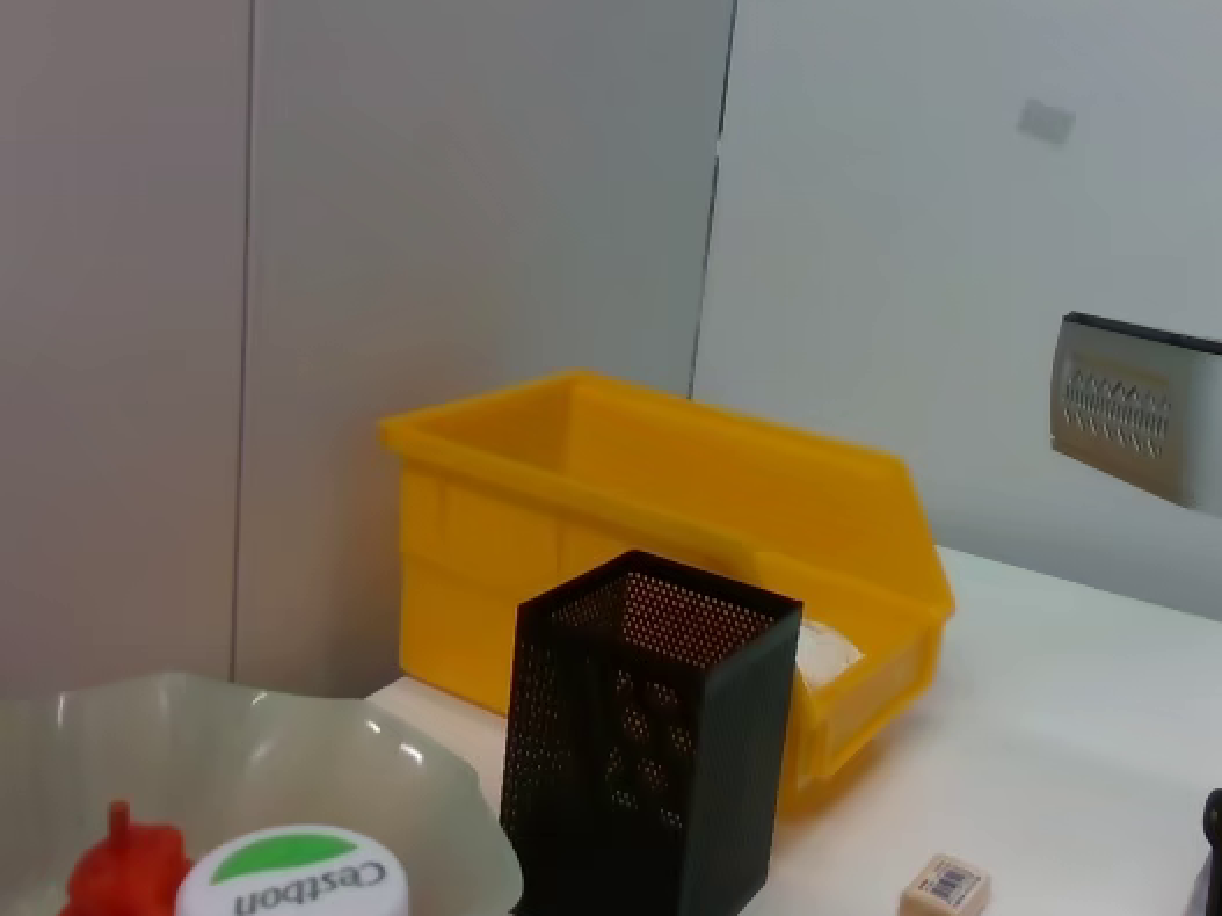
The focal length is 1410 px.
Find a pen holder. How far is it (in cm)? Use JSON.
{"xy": [638, 761], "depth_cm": 44.2}
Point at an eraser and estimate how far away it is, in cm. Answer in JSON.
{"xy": [942, 887], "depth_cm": 50.2}
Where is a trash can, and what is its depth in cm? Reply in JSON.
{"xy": [671, 550], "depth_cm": 53.0}
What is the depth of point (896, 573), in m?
0.63
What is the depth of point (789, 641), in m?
0.48
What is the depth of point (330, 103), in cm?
56.7
